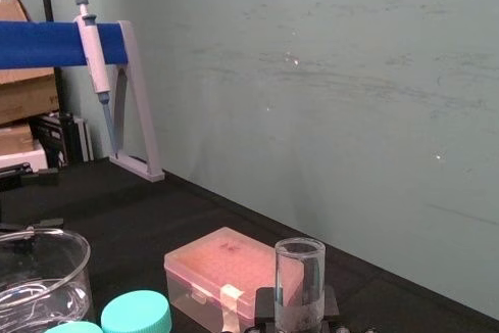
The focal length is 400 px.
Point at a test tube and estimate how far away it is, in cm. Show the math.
Position in the image: (300, 286)
Edge pixels: (274, 310), (323, 310)
Span in pixels = 323 - 274 = 49 px
True span ~ 1.8 cm
Depth = focal length * true span / span in pixels = 400 * 1.8 / 49 = 14.7 cm
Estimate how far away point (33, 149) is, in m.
1.662
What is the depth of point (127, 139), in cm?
151.7
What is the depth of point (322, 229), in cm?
90.8
